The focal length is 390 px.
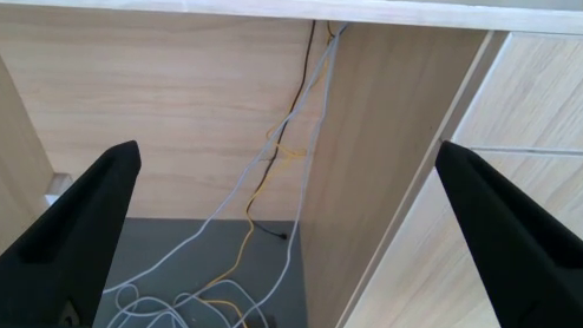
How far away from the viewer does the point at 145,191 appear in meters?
1.18

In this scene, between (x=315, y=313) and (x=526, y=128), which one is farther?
(x=315, y=313)

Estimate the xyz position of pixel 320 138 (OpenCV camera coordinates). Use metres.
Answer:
(0.074, -0.062, 1.013)

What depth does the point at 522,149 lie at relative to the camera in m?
0.42

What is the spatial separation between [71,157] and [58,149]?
1.58 inches

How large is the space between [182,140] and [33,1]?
2.552 ft

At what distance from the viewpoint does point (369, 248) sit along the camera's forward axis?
0.62 m

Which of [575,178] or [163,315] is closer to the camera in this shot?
[575,178]

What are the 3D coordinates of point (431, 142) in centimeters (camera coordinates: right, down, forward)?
(15.0, -2.3, 43.6)

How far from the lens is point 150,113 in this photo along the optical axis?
970 mm

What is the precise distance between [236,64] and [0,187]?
0.60 metres

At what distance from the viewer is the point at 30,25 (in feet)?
2.60

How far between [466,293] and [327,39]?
0.55 meters

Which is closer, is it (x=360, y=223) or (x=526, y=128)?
(x=526, y=128)

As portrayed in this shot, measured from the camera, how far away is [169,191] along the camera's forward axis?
118.1 centimetres

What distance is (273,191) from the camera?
1194mm

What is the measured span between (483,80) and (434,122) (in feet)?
0.26

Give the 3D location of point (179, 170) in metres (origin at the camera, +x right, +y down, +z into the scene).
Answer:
(-0.319, 0.021, 1.119)

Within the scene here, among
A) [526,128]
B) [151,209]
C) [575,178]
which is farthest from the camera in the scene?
[151,209]

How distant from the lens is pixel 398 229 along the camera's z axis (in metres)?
0.52

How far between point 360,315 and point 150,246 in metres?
0.73

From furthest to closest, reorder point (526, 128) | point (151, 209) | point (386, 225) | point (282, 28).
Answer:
point (151, 209) > point (282, 28) > point (386, 225) > point (526, 128)

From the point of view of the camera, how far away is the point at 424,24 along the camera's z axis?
0.30 m
